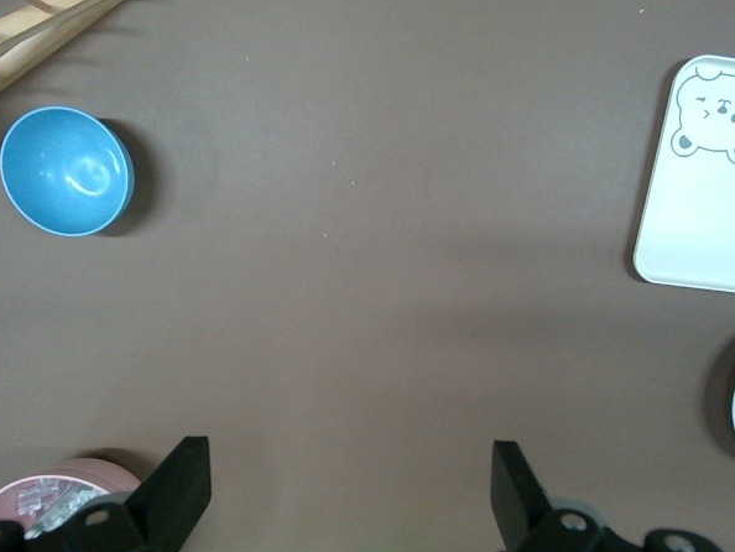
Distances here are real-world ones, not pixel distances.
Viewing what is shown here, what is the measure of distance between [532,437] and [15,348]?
0.675m

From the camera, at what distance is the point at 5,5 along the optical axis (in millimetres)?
540

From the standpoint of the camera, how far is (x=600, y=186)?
57.2 cm

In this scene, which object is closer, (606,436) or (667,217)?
(667,217)

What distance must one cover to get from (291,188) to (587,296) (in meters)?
0.390

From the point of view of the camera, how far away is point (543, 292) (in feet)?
1.955

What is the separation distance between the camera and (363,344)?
60.8 centimetres

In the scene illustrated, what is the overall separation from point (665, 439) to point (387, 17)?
64.6 cm

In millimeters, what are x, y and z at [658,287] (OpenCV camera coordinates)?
(370, 15, 594)

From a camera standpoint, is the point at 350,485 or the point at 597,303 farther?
the point at 350,485

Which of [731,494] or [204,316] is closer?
[204,316]

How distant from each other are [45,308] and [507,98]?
616 mm

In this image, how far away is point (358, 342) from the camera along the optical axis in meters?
0.607

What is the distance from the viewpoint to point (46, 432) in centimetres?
62.9

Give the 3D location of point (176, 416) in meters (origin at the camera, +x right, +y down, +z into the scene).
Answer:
(-0.248, 0.183, 0.625)

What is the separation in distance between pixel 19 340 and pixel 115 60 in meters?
0.363

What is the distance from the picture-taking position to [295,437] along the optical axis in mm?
630

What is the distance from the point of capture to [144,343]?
607 millimetres

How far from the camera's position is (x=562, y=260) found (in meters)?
0.588

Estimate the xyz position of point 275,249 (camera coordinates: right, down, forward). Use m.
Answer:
(-0.111, -0.032, 0.586)

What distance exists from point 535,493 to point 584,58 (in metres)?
0.568
